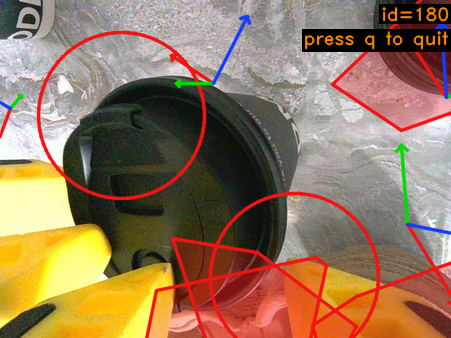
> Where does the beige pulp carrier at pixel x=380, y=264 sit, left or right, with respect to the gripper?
right
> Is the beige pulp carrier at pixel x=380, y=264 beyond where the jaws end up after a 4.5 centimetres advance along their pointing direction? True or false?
false
